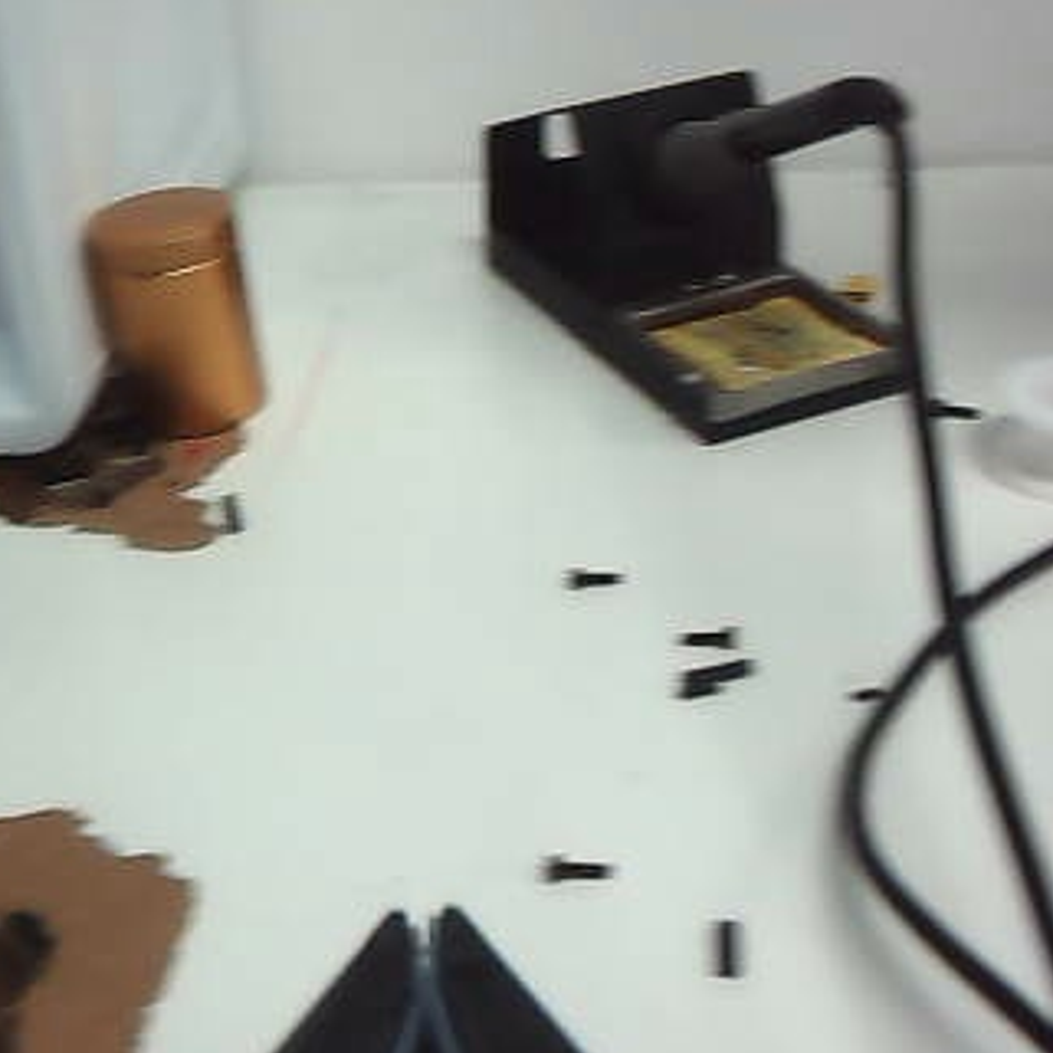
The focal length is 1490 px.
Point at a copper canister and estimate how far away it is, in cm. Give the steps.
Location: (162, 250)
Edges: (152, 191), (195, 434)
Apparent size = sqrt((195 - 152)**2 + (434 - 191)**2) = 247 px
Physical size ~ 7.7 cm
Distance from the camera = focal length * physical size / apparent size = 1490 * 7.7 / 247 = 46.4 cm
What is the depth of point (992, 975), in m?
0.262
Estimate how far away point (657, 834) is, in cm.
32.4
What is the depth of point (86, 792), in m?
0.344
